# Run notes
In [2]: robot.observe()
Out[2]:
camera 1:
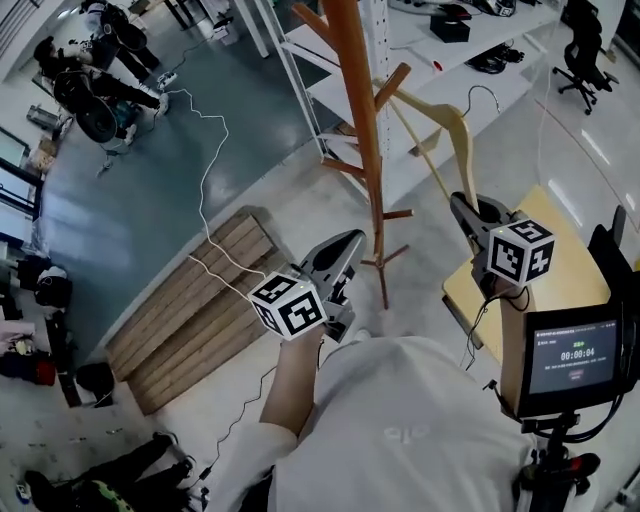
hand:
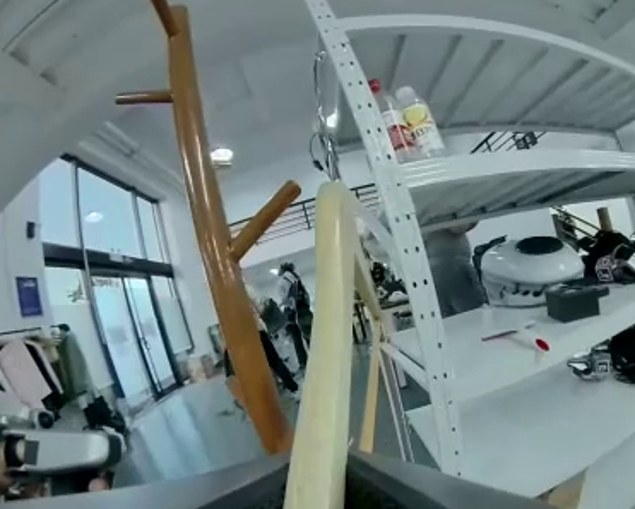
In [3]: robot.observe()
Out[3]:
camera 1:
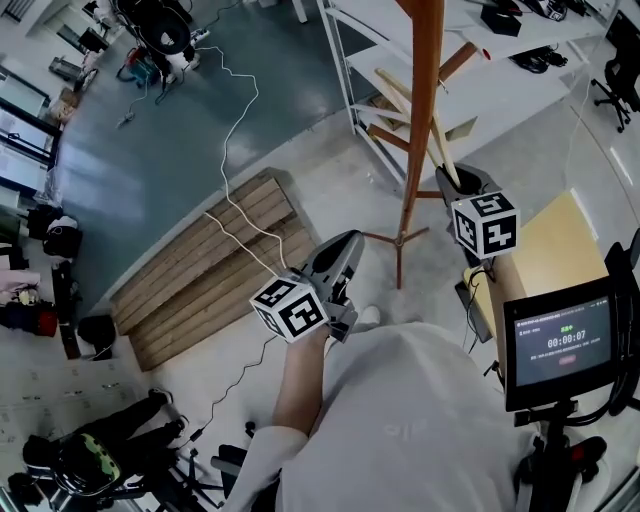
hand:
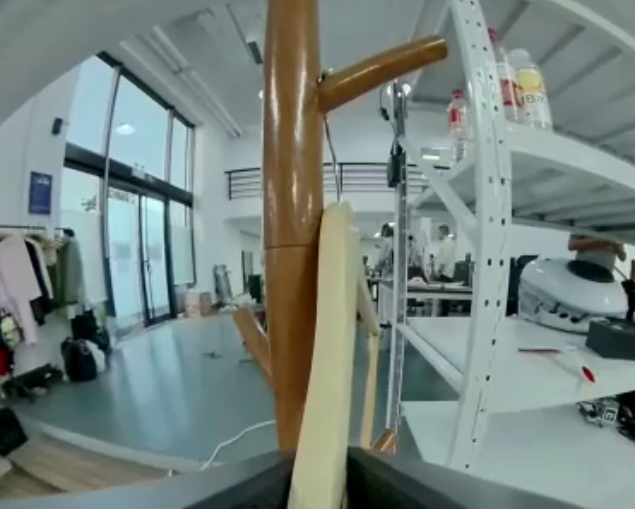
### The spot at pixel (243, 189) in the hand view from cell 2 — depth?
about 572cm

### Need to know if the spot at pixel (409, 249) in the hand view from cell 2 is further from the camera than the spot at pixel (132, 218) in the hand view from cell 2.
nope

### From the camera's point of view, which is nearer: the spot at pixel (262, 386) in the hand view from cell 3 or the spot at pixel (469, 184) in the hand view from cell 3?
the spot at pixel (469, 184) in the hand view from cell 3

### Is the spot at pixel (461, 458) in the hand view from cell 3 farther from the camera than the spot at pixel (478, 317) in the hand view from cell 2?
nope

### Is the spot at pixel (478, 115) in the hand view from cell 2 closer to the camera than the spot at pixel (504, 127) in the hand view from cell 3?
nope

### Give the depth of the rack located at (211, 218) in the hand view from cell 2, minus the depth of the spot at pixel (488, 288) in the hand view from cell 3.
-10cm

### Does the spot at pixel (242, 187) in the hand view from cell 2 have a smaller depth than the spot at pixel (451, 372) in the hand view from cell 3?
nope

